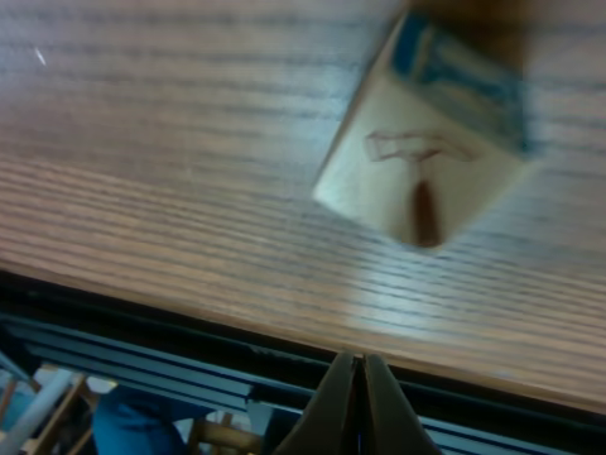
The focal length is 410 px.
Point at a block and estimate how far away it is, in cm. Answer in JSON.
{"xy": [429, 156], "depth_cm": 6.8}
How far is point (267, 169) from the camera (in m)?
0.118
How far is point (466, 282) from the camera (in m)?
0.134
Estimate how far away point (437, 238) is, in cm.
7.9
